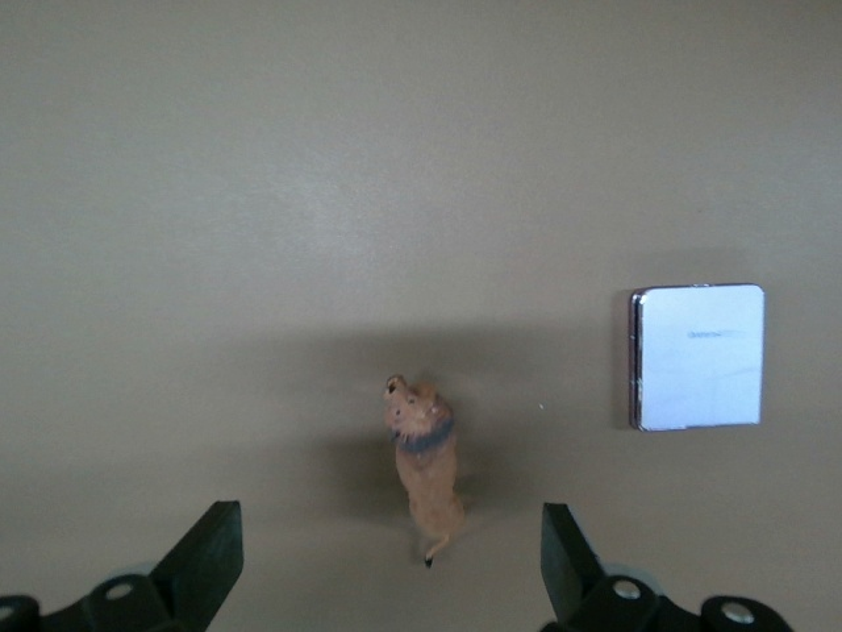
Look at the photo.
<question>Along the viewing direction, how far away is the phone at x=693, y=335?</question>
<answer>29.7 centimeters</answer>
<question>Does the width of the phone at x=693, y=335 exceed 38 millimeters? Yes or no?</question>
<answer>yes</answer>
